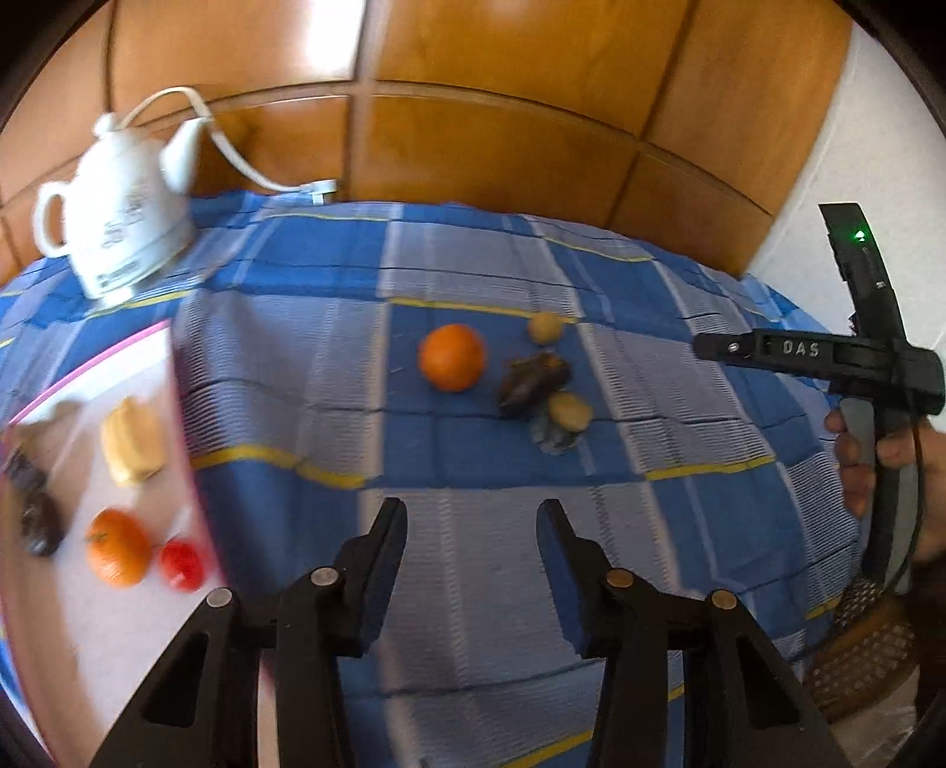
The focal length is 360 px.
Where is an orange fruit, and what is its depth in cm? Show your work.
Pixel: (451, 355)
Edge pixels: (429, 381), (477, 332)
Apparent size = sqrt((477 - 429)**2 + (381 - 332)**2) = 69 px
Physical size ~ 4.3 cm
Depth = focal length * physical size / apparent size = 360 * 4.3 / 69 = 22.4 cm
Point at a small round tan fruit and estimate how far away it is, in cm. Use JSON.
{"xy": [547, 326], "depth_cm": 27.7}
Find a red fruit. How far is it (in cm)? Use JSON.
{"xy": [178, 561], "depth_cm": 11.4}
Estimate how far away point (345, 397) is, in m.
0.216
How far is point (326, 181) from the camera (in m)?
0.359
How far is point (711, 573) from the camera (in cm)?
18.4
